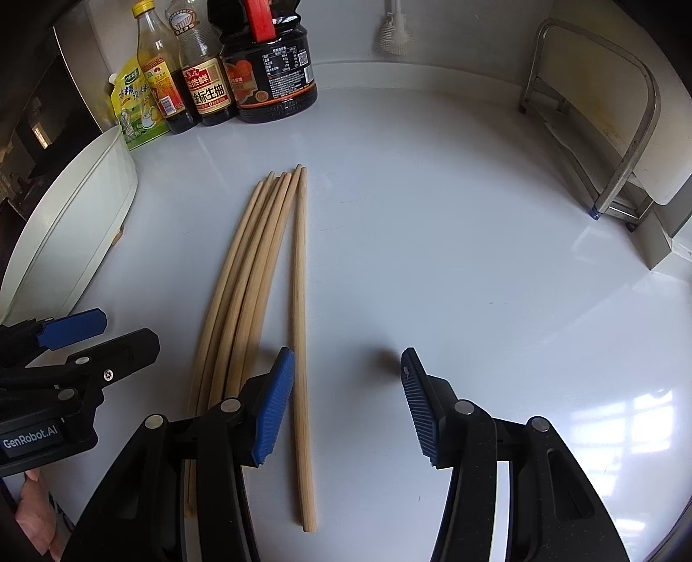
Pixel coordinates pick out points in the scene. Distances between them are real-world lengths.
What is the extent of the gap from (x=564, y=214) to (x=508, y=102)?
0.732 ft

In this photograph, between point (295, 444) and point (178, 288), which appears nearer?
point (295, 444)

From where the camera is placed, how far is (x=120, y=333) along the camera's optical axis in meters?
0.145

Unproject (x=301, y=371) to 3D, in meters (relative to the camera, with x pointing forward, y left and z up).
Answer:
(0.126, 0.023, -0.038)

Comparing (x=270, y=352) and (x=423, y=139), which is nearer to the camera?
(x=270, y=352)

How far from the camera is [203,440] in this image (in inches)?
2.31

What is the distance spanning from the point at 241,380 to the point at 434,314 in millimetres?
106

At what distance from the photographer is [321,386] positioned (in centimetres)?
12.4

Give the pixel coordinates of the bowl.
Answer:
(73,225)

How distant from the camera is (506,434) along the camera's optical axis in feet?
0.217

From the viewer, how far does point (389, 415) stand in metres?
0.115

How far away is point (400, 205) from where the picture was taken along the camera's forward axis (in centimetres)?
17.1

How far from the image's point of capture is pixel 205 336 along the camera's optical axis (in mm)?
136

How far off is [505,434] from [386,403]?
0.062 metres

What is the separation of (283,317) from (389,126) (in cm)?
20.8

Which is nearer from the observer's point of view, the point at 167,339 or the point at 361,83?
the point at 167,339

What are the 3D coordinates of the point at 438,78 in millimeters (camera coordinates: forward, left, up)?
(247, -119, 284)

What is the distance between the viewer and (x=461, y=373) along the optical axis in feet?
0.396
